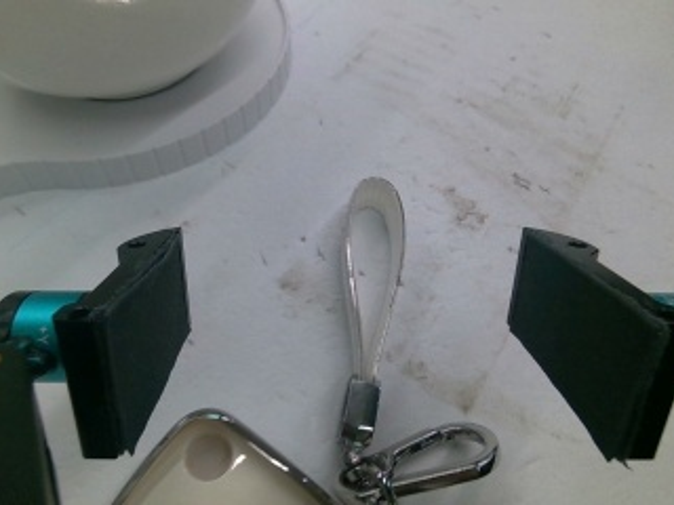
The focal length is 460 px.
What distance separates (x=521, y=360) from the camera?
0.504 ft

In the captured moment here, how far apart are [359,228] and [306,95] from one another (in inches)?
3.02

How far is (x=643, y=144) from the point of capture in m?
0.214

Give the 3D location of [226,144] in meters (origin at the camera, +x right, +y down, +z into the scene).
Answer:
(-0.047, -0.046, 0.190)

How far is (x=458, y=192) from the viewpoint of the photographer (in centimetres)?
18.9

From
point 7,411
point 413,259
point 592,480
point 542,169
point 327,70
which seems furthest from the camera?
point 327,70

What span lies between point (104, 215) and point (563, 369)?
0.519 ft

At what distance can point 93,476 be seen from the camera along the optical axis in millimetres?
124

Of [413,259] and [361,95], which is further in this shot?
[361,95]

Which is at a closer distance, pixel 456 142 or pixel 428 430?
pixel 428 430

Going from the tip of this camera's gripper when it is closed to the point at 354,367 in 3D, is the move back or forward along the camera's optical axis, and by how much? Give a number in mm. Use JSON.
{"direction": "forward", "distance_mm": 33}

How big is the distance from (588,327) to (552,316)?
0.010 meters

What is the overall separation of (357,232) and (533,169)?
8.5cm

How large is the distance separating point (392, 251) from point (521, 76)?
0.418 feet

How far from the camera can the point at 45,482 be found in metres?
0.045

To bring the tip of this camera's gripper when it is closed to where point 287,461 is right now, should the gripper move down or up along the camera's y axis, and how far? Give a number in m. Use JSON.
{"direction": "down", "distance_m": 0.047}

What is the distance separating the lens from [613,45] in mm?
253

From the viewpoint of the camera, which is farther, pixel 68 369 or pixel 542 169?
pixel 542 169

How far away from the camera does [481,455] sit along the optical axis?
122mm

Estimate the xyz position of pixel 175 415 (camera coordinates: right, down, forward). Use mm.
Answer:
(-49, 49, 134)

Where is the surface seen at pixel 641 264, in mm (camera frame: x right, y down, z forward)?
(114, 4, 178)

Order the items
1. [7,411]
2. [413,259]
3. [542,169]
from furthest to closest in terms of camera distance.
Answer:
[542,169] > [413,259] > [7,411]

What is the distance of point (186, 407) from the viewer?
0.446 feet

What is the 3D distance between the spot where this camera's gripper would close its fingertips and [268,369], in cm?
4.9

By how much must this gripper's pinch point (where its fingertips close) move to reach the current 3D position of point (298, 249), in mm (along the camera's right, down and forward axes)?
(-17, -9, 54)

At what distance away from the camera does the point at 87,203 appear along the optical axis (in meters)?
0.171

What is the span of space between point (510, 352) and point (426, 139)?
9.7 centimetres
